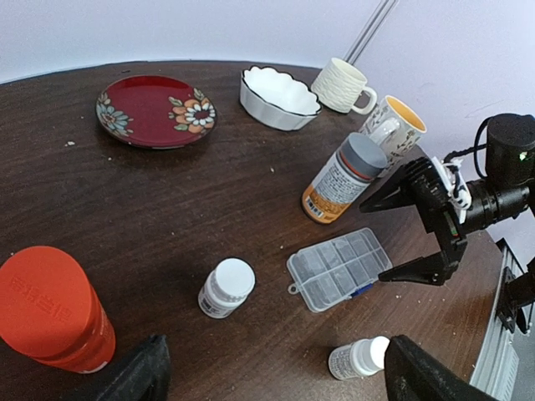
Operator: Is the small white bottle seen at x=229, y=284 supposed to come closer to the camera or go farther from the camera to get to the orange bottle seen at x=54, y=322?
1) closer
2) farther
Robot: 1)
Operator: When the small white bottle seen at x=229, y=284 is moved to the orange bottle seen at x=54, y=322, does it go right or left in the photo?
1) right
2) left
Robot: 2)
